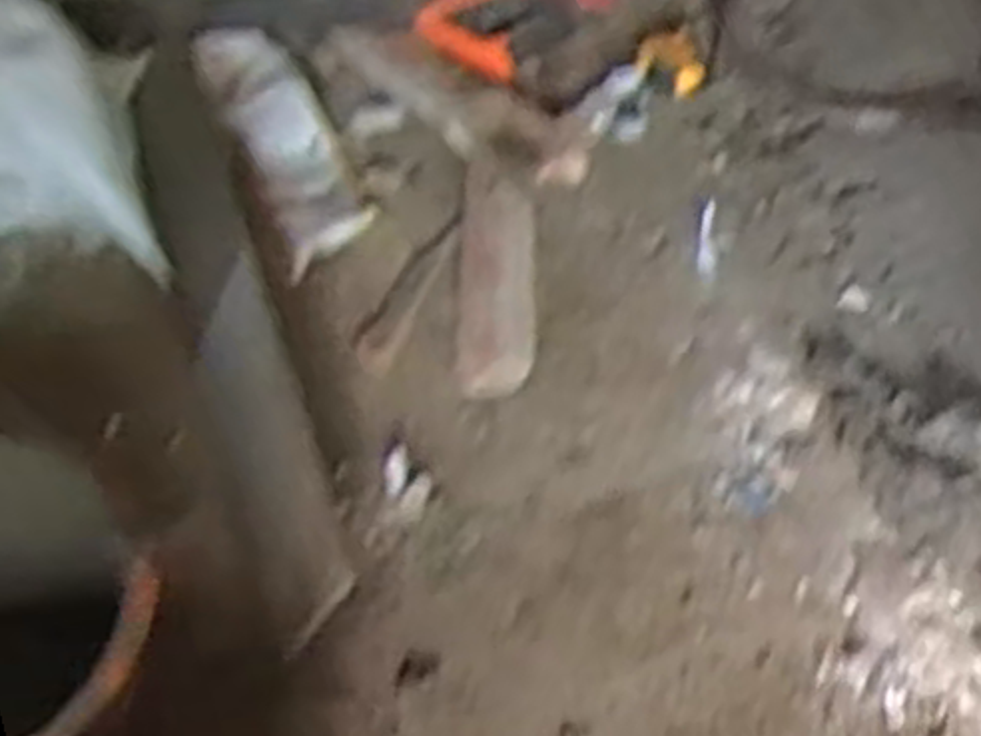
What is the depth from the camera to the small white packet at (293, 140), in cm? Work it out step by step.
Edge pixels: (227, 28), (334, 256)
True size parallel to the image plane ≈ 21.7 cm
Size in pixels = √((334 - 227)² + (256 - 28)²) = 252 px
Focal length ≈ 1380 px
Distance from the camera = focal length · true size / size in pixels = 1380 · 21.7 / 252 = 118.8 cm
